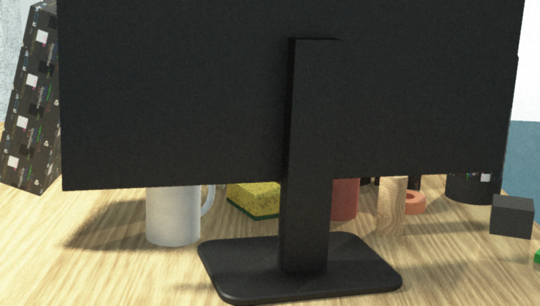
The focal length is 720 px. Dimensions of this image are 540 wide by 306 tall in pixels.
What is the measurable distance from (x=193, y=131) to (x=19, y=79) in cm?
20.8

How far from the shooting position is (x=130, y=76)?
0.751m

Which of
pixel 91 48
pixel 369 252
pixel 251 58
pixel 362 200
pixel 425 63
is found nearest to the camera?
pixel 91 48

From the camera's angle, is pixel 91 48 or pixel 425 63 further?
pixel 425 63

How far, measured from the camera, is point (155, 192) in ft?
2.973

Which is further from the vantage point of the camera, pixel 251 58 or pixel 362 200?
pixel 362 200

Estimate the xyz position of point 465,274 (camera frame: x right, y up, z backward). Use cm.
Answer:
(24.0, -14.9, -88.0)

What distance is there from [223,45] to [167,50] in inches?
2.41

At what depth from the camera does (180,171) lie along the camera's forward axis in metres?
0.795

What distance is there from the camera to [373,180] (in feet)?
4.084

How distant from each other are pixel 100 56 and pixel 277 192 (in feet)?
1.267

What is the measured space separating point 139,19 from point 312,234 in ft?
1.019

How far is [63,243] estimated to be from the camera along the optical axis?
91.5 cm

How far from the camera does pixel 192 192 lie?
91.4 cm

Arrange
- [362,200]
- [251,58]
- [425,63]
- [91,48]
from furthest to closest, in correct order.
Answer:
1. [362,200]
2. [425,63]
3. [251,58]
4. [91,48]

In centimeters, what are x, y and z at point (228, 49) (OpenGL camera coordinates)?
(-4.4, 11.2, -77.4)

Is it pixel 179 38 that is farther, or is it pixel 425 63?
pixel 425 63

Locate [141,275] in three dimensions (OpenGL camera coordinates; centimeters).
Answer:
(-14.9, -14.2, -83.4)

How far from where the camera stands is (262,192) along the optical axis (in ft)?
3.394

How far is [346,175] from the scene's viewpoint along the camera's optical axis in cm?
85.6

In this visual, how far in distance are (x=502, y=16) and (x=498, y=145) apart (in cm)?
16.2

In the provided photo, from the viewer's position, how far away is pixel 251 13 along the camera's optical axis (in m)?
0.771

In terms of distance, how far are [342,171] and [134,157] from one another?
0.809ft
